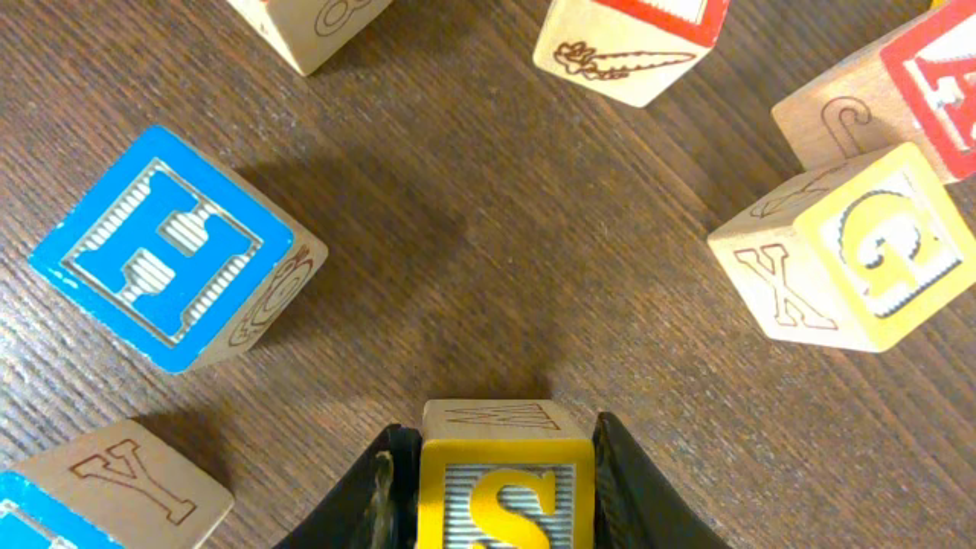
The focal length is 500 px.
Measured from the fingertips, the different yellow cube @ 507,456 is 2 centimeters away.
